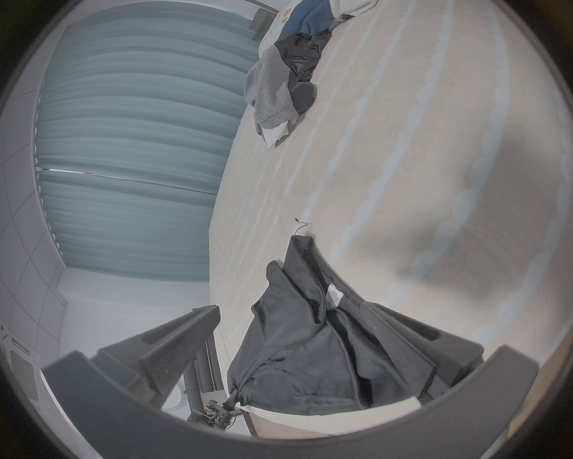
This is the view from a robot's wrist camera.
camera-to-surface at (x=357, y=288) distance: 146 millimetres
the surface at (x=198, y=274) observed depth: 2200 millimetres
the surface at (x=238, y=276) z-depth: 473 millimetres
depth reading for the surface at (x=221, y=278): 694 millimetres
